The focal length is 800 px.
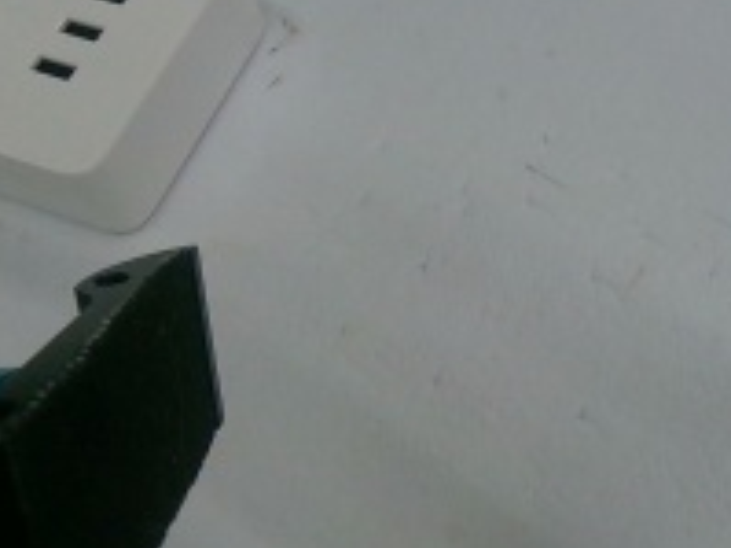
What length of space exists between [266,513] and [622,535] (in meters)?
0.085

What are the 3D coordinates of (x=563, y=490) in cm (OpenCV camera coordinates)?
(4.7, 5.2, 18.4)

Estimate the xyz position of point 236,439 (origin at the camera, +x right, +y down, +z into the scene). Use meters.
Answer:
(-0.032, 0.042, 0.204)

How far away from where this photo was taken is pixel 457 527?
0.185 meters

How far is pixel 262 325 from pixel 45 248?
0.069 metres

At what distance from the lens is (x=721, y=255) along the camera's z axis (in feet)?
0.675

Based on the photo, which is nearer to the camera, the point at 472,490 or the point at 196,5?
the point at 472,490

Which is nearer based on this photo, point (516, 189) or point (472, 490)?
point (472, 490)

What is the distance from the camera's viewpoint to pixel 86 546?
7.8cm

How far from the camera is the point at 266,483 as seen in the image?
19.8 cm

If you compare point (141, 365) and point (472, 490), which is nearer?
point (141, 365)

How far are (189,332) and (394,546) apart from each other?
10.3 centimetres

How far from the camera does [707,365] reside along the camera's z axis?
19.2 centimetres

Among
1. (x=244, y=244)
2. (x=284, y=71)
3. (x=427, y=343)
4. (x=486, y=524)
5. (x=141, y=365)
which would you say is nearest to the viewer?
(x=141, y=365)

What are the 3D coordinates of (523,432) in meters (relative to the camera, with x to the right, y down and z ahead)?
(0.039, 0.039, 0.193)

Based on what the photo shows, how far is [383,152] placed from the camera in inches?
9.39

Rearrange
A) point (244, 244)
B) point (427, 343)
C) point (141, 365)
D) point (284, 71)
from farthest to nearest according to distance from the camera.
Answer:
point (284, 71) → point (244, 244) → point (427, 343) → point (141, 365)

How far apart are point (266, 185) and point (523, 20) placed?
0.097 meters

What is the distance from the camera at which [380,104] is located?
9.72 inches

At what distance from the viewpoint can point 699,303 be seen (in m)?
0.200

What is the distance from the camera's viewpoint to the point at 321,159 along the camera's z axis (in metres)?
0.240

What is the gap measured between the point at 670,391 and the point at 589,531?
0.041 m

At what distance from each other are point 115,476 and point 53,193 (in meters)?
0.161
